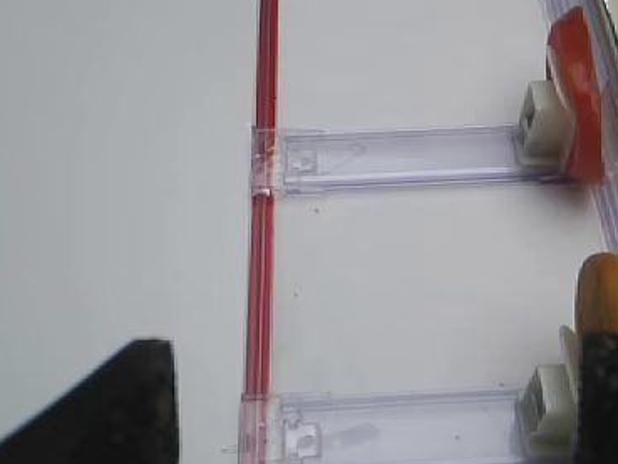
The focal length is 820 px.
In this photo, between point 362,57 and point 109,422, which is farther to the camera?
point 362,57

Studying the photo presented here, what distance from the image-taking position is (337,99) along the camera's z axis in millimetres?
434

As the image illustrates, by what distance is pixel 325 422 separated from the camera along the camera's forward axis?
34.1 cm

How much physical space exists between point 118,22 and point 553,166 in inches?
10.12

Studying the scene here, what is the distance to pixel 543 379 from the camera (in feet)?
0.986

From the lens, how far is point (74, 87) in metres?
0.449

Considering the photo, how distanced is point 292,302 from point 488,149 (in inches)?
5.04

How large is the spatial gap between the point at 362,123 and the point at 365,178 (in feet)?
0.116

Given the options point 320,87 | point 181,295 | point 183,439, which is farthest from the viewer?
point 320,87

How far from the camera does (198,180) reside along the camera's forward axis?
0.411 meters

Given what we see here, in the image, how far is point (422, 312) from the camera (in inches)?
14.33

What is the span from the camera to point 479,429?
0.334 m

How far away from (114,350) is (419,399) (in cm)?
13.3

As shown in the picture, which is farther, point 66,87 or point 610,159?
point 66,87

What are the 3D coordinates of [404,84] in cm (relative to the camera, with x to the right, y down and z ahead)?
(5.1, -7.9, 43.6)

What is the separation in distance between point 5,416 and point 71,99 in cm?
17.2

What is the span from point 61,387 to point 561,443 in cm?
20.7

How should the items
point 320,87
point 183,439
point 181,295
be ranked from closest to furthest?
1. point 183,439
2. point 181,295
3. point 320,87

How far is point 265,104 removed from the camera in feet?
1.426

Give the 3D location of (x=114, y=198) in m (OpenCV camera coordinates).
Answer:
(-0.094, -0.017, 0.409)

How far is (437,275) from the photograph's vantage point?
14.70 inches

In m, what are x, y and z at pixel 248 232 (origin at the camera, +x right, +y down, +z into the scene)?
(-0.028, 0.000, 0.393)

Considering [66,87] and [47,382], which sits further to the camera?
[66,87]
